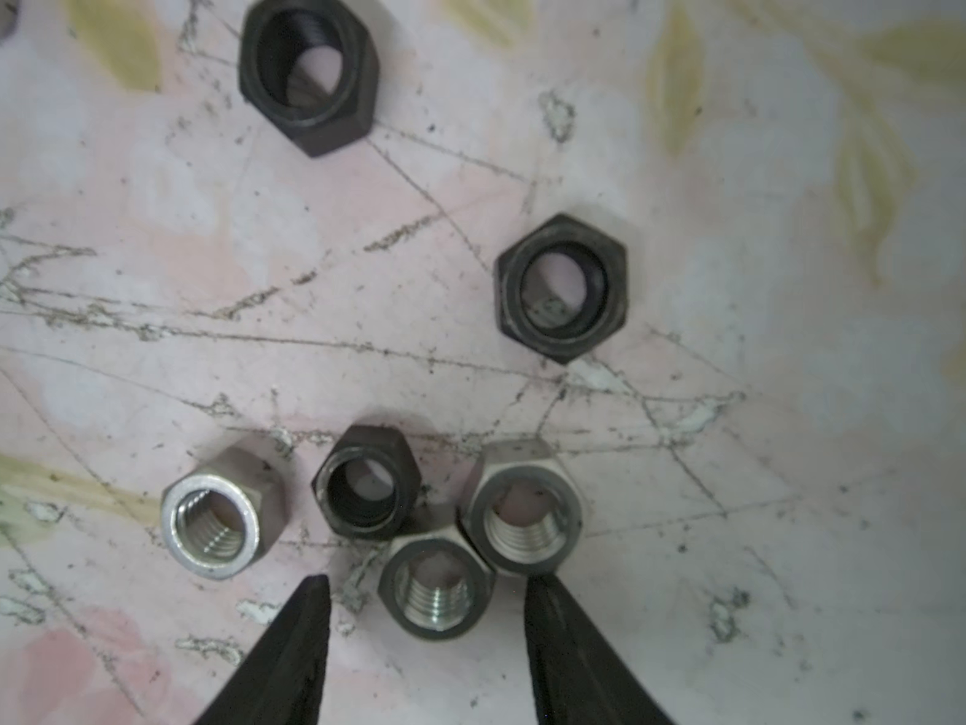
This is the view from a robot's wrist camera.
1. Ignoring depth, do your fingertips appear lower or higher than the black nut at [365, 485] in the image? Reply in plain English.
In the image, the fingertips appear lower than the black nut at [365, 485].
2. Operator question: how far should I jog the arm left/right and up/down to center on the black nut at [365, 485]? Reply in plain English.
Roughly 1.4 centimeters left and 2.2 centimeters up.
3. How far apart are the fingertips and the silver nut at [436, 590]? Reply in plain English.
0.3 centimeters away.
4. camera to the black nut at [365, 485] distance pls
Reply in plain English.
Depth: 9.6 centimeters.
